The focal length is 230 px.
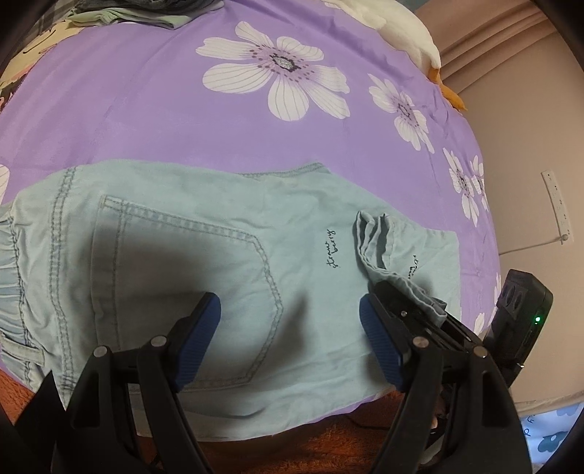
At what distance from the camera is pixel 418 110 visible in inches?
17.91

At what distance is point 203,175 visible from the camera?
121 mm

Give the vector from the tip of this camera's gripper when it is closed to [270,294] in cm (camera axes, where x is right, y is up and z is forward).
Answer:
(-1.4, 0.0, 0.5)

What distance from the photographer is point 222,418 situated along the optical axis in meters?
0.097

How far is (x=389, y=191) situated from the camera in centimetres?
26.1

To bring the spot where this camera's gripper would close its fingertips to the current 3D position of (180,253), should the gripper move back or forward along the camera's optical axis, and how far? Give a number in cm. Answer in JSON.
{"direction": "back", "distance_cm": 2.4}

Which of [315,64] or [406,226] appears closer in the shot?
[406,226]

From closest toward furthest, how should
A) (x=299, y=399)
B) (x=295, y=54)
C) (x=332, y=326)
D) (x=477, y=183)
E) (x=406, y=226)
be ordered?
(x=299, y=399)
(x=332, y=326)
(x=406, y=226)
(x=295, y=54)
(x=477, y=183)

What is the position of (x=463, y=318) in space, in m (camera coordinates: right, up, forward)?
(0.315, -0.148, 0.305)

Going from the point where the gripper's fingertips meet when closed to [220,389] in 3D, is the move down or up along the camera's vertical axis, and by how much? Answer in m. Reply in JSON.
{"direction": "down", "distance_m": 0.054}

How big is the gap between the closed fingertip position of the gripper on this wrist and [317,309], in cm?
3.8

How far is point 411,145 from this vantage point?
35.8cm

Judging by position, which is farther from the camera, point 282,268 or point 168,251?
point 282,268

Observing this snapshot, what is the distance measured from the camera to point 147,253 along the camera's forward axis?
0.096 meters

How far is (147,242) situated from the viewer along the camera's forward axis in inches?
3.80

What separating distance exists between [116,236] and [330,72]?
370 millimetres

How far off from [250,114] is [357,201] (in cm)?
13.0

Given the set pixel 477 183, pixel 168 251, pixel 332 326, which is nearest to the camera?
pixel 168 251

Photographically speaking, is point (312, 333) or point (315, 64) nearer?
point (312, 333)

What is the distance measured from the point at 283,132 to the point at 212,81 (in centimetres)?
9.5

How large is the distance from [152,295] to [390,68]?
65.7cm

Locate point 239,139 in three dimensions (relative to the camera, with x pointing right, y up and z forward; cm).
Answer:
(-4.5, 8.4, 17.2)

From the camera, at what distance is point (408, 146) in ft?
1.143

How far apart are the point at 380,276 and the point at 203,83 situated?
248mm

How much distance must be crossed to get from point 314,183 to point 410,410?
16.9cm

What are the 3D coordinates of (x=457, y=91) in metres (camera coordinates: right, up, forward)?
(1.210, 1.081, 1.026)

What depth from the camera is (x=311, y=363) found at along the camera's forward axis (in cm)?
14.4
